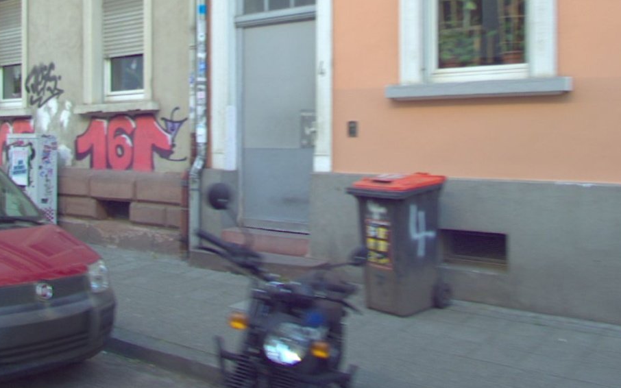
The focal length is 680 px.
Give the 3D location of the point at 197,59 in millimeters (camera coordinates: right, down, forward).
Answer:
(-1273, -1458, 7495)

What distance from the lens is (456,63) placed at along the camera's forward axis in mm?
6247

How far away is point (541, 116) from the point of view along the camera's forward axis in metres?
5.61

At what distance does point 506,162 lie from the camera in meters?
5.74

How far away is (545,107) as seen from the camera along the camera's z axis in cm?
557

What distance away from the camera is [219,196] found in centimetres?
743

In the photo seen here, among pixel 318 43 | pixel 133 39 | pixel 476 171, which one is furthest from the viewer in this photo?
pixel 133 39

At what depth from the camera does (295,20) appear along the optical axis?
23.2 ft

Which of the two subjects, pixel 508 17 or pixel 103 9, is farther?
pixel 103 9

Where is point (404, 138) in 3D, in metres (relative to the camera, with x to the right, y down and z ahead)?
(0.83, -0.49, 6.25)

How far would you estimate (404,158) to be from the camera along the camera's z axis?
20.6ft

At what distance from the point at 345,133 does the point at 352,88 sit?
1.40 feet

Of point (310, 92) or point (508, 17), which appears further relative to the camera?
point (310, 92)

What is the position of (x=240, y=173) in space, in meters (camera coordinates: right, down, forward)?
(-0.78, -0.23, 7.60)

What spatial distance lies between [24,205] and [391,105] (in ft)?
10.8

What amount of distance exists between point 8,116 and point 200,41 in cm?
420

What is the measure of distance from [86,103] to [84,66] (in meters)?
0.54

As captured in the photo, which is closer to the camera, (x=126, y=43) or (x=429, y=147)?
(x=429, y=147)

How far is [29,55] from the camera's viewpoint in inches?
376

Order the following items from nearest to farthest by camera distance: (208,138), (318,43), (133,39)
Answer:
(318,43) < (208,138) < (133,39)

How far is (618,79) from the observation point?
17.3 feet

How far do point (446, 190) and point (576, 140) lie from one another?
103cm

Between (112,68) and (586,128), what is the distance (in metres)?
5.94
